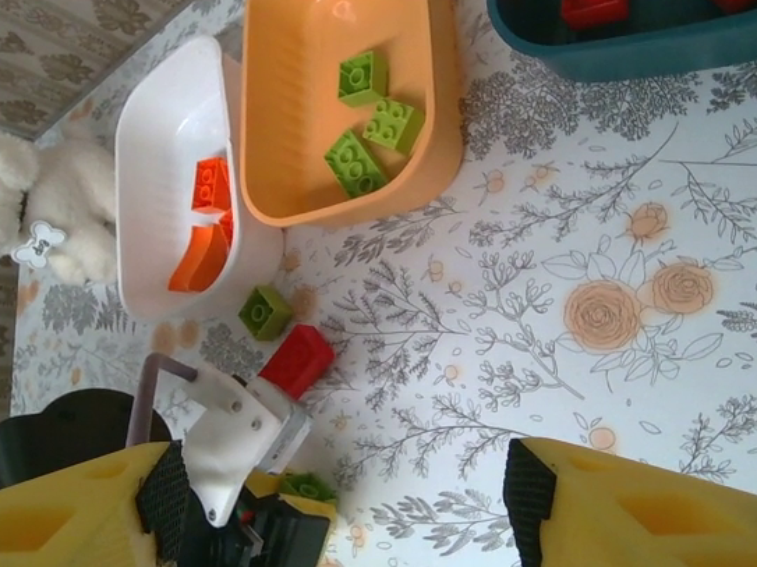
Which direction and how far sideways to align the fingertips with the loose green lego in centimetres? No need to be exact. 6 cm to the left
Along the approach direction, how far is the loose green lego past the fingertips in centimetres? No need to be exact. around 30 cm
